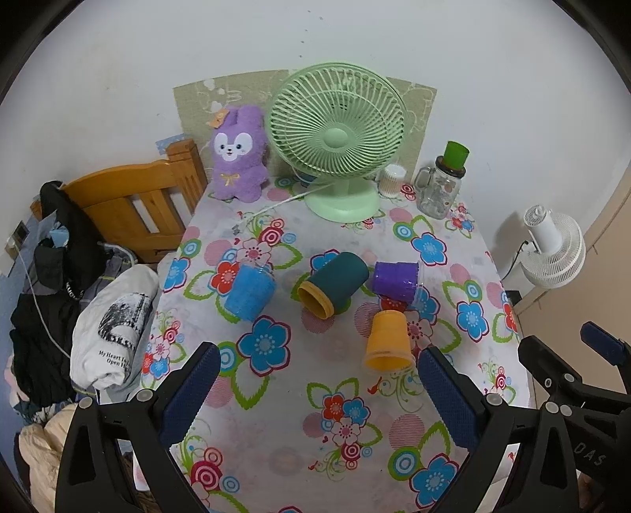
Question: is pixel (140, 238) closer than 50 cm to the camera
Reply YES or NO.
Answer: NO

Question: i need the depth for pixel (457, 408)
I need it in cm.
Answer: 6.8 cm

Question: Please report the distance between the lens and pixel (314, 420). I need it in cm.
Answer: 30.5 cm

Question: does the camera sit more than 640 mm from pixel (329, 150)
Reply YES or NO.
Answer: NO

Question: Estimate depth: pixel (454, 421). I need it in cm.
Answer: 6.8 cm

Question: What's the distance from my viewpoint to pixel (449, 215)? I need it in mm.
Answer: 556 mm

